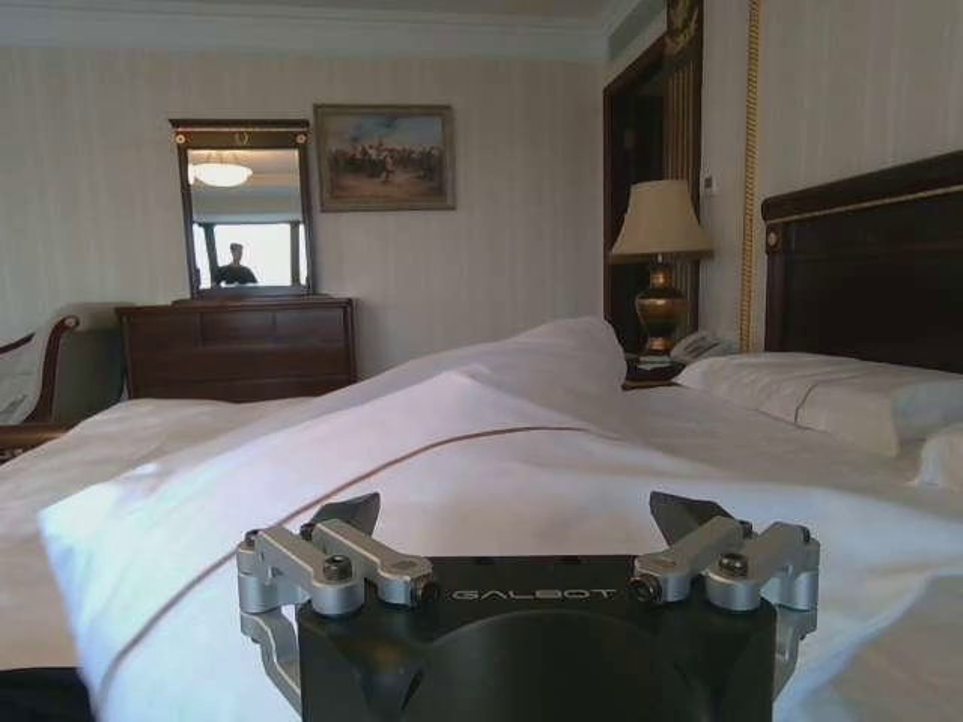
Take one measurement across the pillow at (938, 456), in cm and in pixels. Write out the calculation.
Physical size ≈ 8.7 cm
Endpoints: (938, 432), (938, 486)
Size in the image = 486 - 432 = 54 px
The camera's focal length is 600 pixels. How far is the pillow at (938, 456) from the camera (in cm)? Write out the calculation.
Depth = focal length · physical size / size in the image = 600 · 8.7 / 54 = 96.7 cm
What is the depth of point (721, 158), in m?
2.405
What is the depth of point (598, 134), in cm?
366.7
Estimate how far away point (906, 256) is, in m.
1.521
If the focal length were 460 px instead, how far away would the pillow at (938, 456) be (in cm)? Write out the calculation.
Depth = focal length · physical size / size in the image = 460 · 8.7 / 54 = 74.1 cm
